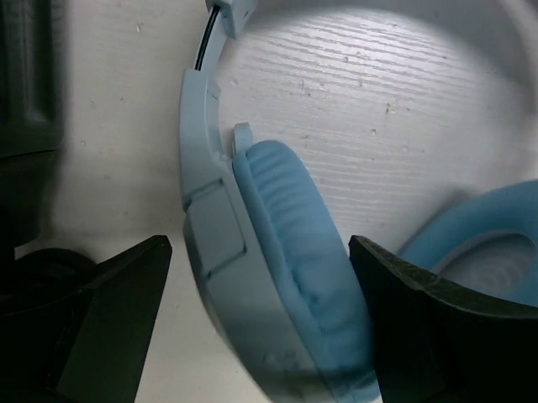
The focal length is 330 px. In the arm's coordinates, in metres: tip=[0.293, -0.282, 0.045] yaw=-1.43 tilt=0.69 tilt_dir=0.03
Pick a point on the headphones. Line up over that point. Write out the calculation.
Headphones: at (279, 287)
Spot straight below the gripper: (258, 241)
Offset right in the picture ≈ 0.003 m
Offset up in the picture ≈ 0.006 m, after correcting for the viewing angle (in raw pixels, the point is below the landing spot)
Picture right, in the arm's axes = (cos(yaw), sin(yaw)) = (cos(-1.43), sin(-1.43)) = (0.140, -0.990)
Picture up, in the arm's axes = (-sin(yaw), cos(yaw)) = (0.990, 0.140)
Move = offset right × picture right + offset up × picture up = 0.003 × (0.140, -0.990) + 0.006 × (0.990, 0.140) = (0.006, -0.002) m
Target = tip + move = (0.293, -0.282) + (0.006, -0.002) = (0.299, -0.284) m
Distance to move = √(0.006² + (-0.002)²) = 0.006 m
Lined up already (within 0.02 m)? 0.006 < 0.02, so yes
